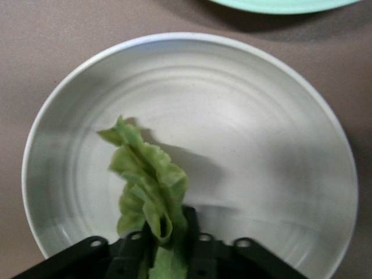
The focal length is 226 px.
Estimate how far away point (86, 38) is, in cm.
14.0
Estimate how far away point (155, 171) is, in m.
0.125
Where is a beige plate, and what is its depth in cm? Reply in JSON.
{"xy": [273, 163], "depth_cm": 14.0}
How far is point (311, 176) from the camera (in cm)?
13.4
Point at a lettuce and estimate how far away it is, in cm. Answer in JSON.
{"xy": [148, 194], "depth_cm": 12.1}
